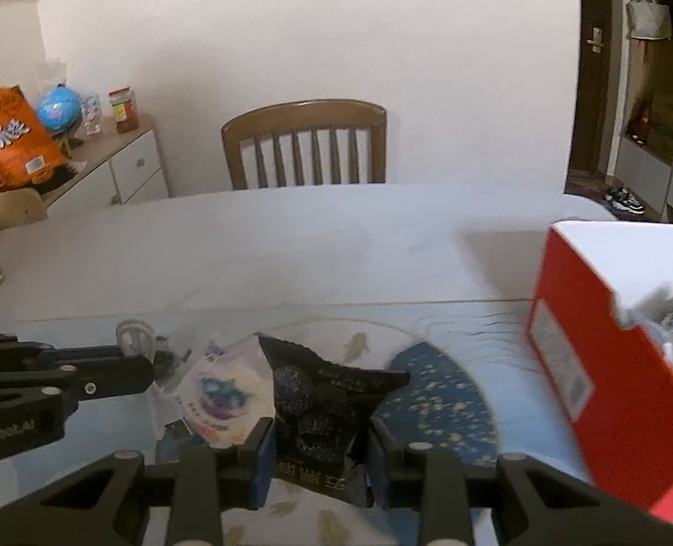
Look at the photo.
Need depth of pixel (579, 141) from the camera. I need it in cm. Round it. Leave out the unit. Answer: 270
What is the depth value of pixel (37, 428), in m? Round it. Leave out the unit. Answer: 0.10
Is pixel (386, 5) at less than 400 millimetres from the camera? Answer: No
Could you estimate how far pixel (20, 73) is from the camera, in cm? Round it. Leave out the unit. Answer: 94
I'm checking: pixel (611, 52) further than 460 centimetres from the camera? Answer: No
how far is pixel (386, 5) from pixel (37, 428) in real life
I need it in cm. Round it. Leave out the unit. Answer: 123
